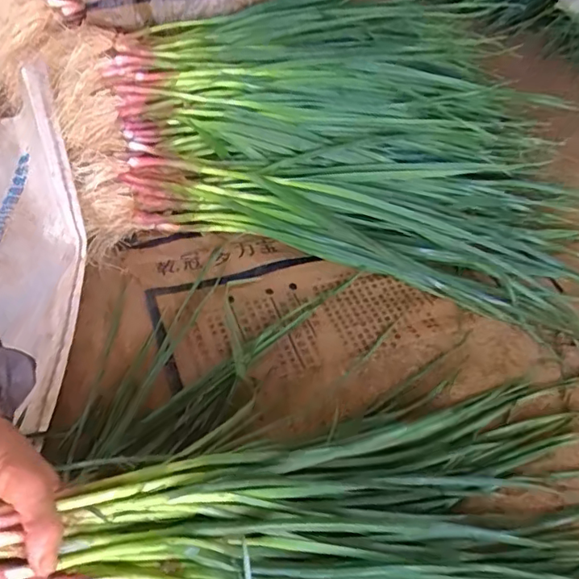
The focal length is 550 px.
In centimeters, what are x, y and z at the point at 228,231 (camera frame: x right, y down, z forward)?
(-7.9, -7.4, 70.5)

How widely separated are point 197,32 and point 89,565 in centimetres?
70.8

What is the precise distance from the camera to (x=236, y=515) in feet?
1.261

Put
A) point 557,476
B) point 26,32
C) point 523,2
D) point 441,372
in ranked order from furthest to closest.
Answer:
point 523,2, point 26,32, point 441,372, point 557,476

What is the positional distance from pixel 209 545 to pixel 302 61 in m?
0.614

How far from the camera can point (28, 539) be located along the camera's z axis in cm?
30.5

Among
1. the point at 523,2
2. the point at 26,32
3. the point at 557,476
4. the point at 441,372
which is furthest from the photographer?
the point at 523,2

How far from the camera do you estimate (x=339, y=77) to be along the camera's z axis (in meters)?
0.752

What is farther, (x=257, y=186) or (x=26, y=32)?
(x=26, y=32)

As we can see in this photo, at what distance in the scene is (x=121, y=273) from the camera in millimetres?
646

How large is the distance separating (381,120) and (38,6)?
53.0 cm

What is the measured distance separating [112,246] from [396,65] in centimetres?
47.7

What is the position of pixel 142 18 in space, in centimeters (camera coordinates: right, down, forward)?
(-22.5, -41.1, 83.4)

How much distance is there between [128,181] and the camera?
677 millimetres

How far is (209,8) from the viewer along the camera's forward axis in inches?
33.49

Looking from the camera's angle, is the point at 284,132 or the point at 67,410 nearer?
the point at 67,410

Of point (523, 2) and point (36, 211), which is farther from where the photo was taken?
point (523, 2)

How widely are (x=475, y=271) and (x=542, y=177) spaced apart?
8.75 inches

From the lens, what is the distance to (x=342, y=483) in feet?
1.414

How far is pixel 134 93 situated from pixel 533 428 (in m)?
0.603

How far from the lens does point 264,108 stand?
0.729 meters

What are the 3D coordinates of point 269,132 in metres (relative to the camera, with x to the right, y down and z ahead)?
(-0.027, -0.209, 0.734)

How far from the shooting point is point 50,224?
67.7 cm
